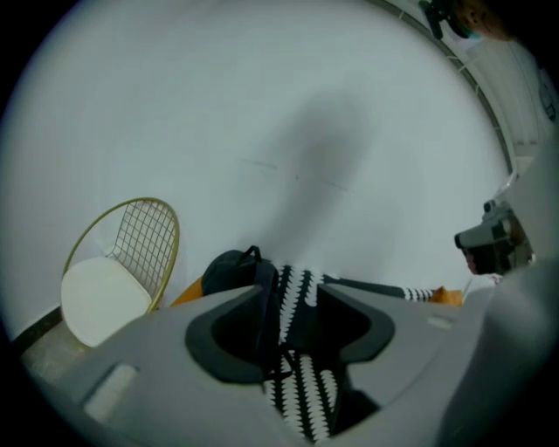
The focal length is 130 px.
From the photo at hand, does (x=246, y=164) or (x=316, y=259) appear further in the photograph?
(x=316, y=259)

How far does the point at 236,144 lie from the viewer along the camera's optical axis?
1.167 feet

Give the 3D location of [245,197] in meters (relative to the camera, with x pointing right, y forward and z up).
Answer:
(-0.112, 0.393, 0.076)

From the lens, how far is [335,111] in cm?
33.5

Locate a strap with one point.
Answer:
(267,306)

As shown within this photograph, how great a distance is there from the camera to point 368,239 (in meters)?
0.431

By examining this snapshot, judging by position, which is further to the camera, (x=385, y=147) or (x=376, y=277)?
(x=376, y=277)

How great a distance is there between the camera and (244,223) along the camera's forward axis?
0.409m

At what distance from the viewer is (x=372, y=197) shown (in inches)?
15.74

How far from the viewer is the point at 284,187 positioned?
0.390m

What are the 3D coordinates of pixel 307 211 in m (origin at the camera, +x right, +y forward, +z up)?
(0.080, 0.410, 0.034)

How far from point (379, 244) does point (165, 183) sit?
2.673ft

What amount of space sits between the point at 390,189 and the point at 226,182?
1.848 ft

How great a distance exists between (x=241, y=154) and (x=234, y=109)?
16.0 cm

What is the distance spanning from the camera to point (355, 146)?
362 millimetres

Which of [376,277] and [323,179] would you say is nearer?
[323,179]

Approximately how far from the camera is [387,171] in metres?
0.376

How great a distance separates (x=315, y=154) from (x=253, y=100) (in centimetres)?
26.4
